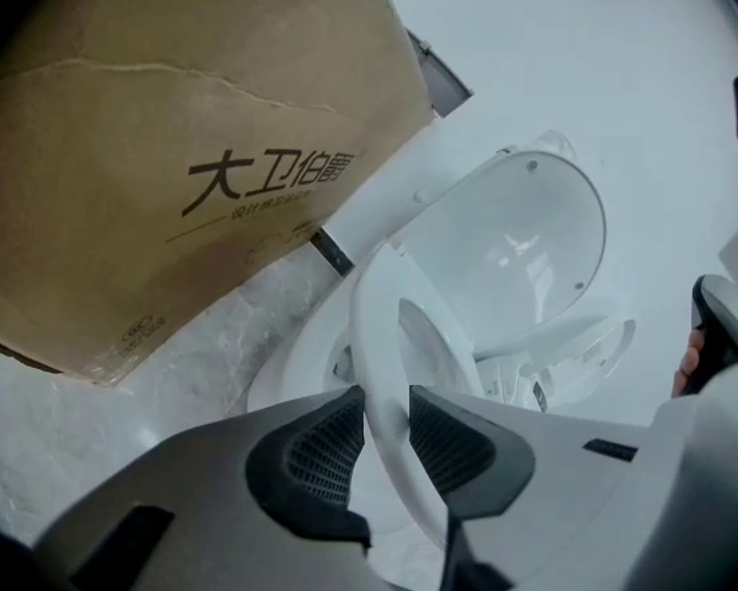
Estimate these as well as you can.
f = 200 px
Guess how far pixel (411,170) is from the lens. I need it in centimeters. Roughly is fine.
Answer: 56cm.
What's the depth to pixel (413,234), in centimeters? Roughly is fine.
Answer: 37cm.
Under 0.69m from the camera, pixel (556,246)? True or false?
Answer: True.
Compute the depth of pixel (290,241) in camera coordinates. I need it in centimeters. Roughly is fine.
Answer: 60cm.
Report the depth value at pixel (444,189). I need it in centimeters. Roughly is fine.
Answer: 56cm.
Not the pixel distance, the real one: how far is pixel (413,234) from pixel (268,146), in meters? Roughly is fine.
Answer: 0.28m.
